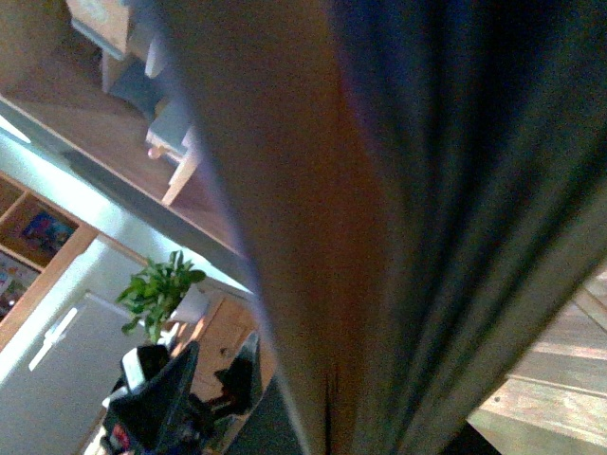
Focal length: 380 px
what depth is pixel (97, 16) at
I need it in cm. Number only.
46.5

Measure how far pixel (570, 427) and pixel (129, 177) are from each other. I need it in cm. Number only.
118.1

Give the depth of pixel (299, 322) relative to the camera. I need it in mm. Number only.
84

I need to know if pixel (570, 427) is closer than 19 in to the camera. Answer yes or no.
No.

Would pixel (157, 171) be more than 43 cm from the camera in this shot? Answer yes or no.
Yes.

